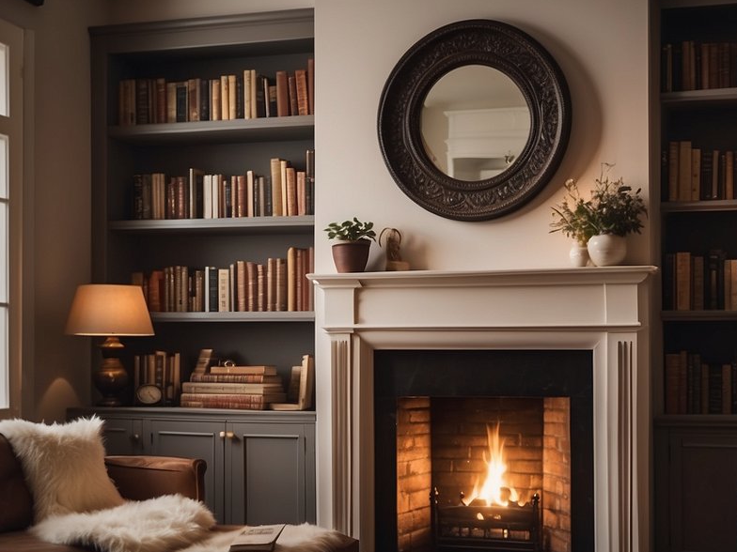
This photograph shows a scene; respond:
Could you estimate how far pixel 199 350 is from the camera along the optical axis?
5.51 meters

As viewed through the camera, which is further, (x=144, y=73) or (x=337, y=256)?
(x=144, y=73)

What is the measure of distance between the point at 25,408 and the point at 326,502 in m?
1.52

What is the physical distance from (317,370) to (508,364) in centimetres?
96

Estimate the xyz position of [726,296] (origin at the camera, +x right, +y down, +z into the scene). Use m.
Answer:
(1.73, 0.10, 4.61)

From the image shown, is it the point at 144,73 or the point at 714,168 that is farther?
the point at 144,73

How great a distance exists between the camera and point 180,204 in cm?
531

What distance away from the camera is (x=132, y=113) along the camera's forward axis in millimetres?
5391

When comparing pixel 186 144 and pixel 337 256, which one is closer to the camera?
pixel 337 256

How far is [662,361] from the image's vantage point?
4646mm

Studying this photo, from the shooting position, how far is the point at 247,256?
548 cm

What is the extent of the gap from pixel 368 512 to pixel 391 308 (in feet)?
3.21

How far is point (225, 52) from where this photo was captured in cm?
536

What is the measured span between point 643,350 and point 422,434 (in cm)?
123

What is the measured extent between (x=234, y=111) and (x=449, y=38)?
1241 mm

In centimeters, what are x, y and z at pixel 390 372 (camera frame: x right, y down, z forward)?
(11, 47, 467)

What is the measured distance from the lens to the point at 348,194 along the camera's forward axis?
190 inches

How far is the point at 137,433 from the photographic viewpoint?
5023 millimetres

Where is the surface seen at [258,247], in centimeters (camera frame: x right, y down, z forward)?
(-61, -16, 547)

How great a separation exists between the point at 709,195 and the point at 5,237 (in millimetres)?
3356

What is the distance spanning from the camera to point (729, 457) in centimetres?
440
